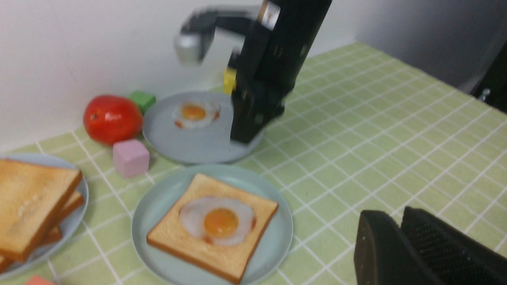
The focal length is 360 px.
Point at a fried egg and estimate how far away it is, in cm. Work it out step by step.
Location: (217, 219)
Endpoints: (179, 216), (255, 225)
Span in pixels = √((255 − 179)² + (225 − 216)²) = 77 px
Real span ≈ 9.3 cm
Distance from the camera = focal length × real span ÷ span in pixels = 360 × 9.3 ÷ 77 = 43.5 cm
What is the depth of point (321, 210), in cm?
51.7
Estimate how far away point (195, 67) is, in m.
0.666
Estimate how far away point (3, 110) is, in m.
0.494
